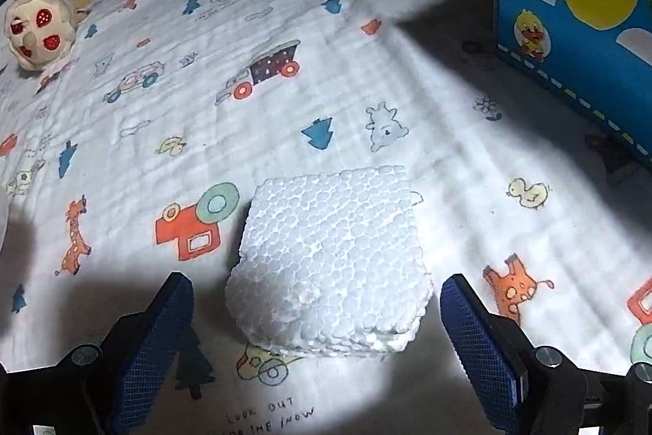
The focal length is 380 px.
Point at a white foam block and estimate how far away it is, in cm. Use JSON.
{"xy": [338, 236], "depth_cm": 11.9}
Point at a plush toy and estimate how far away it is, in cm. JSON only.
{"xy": [38, 26], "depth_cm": 27.2}
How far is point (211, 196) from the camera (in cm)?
17.2
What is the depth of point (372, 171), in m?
0.134
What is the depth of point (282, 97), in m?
0.198
